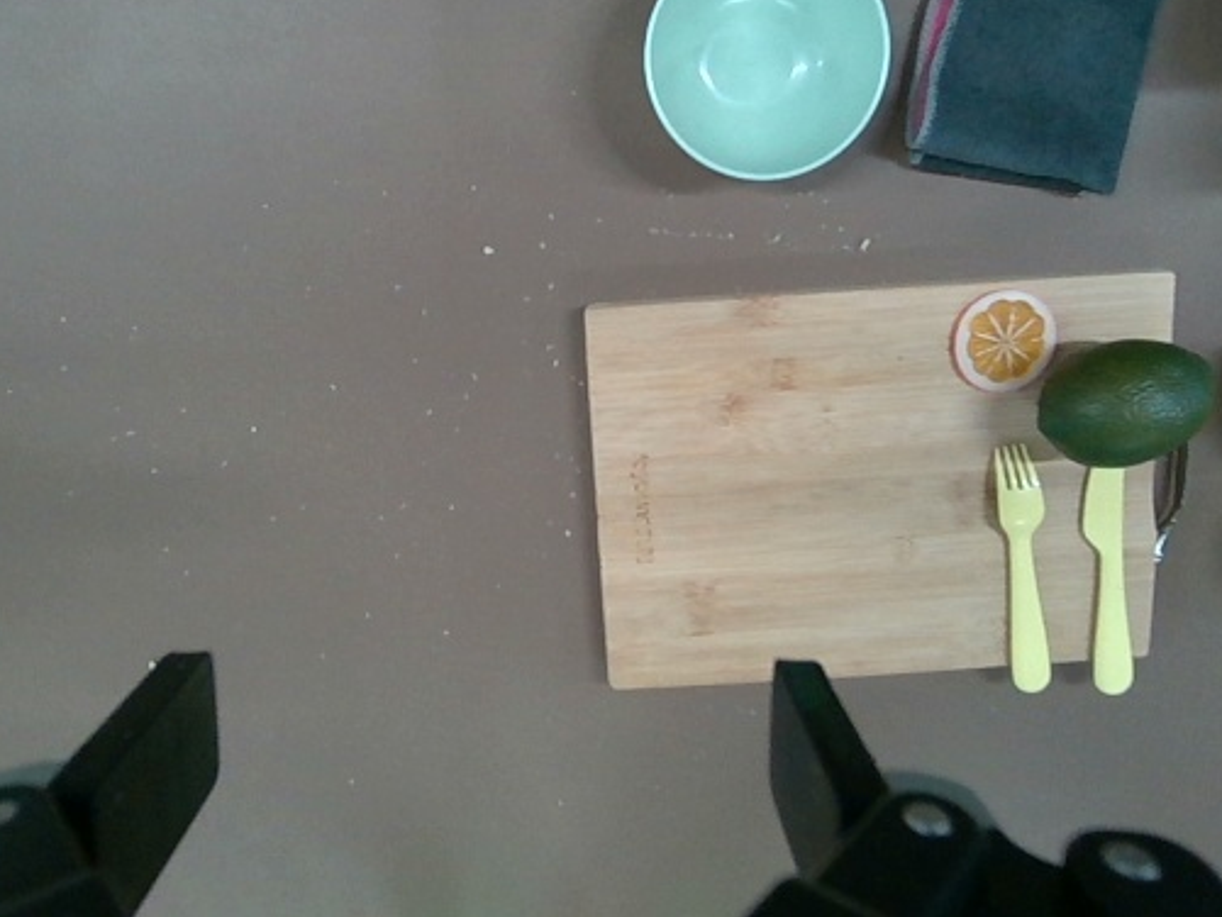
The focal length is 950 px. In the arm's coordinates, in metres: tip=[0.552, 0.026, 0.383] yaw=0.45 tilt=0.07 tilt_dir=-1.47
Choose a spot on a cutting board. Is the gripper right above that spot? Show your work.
Cutting board: at (793, 445)
Where the gripper would land: (555, 319)
Error right in the picture ≈ 0.136 m
Error up in the picture ≈ -0.072 m
Picture right, in the arm's axes = (cos(yaw), sin(yaw)) = (cos(0.45), sin(0.45)) = (0.900, 0.435)
Picture up, in the arm's axes = (-sin(yaw), cos(yaw)) = (-0.435, 0.900)
Move = error right · picture right + error up · picture up = 0.136 · (0.900, 0.435) + (-0.072) · (-0.435, 0.900) = (0.154, -0.006) m
New position = tip + move = (0.552, 0.026) + (0.154, -0.006) = (0.706, 0.020) m
Length of the move = √(0.154² + (-0.006)²) = 0.154 m
Lined up (within 0.02 m)? 0.154 ≥ 0.02, so no
